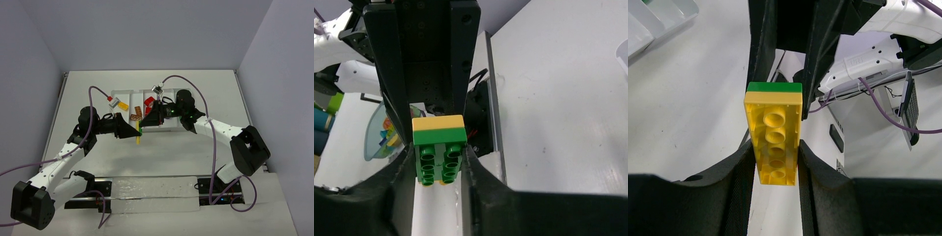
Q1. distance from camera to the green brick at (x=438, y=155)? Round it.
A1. About 15 cm.

